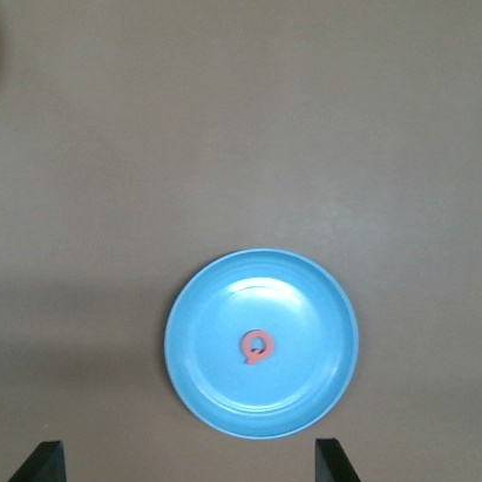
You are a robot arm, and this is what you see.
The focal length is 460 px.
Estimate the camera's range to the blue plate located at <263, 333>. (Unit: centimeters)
47.7 cm.
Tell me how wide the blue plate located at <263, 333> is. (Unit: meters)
0.197 m.
